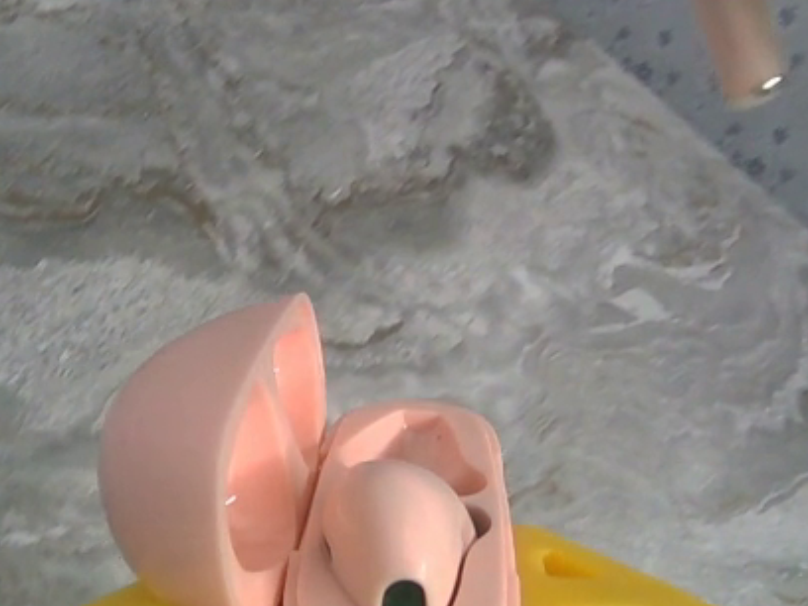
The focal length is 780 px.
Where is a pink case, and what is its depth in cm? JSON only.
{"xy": [248, 515], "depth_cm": 6.9}
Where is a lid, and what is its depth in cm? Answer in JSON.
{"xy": [212, 430], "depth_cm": 6.1}
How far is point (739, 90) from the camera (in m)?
0.08
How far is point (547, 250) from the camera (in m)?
0.37
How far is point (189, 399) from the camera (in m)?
0.07
